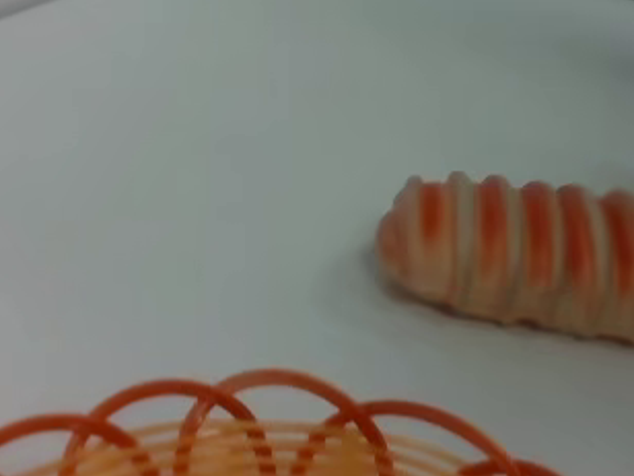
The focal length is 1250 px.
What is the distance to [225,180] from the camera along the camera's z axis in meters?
0.500

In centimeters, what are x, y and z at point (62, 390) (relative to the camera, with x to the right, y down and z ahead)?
(-7.6, 4.6, 37.7)

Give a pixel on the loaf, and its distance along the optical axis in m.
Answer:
(589, 260), 0.422 m

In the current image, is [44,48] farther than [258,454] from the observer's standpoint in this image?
Yes

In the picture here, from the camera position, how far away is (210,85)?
576mm

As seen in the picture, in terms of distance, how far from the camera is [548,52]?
0.694 m

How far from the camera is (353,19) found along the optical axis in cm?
68.8

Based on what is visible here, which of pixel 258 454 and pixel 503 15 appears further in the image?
pixel 503 15

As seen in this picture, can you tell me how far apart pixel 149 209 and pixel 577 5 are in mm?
406

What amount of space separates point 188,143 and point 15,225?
99 mm

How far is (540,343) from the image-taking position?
1.430 feet

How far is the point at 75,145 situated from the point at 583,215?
0.204m

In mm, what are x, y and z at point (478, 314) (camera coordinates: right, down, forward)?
(56, 26, 434)

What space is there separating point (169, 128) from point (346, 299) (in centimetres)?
13.5

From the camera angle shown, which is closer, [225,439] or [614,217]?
[225,439]

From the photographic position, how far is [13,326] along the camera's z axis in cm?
39.8

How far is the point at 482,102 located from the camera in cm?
61.4

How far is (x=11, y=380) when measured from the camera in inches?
14.86
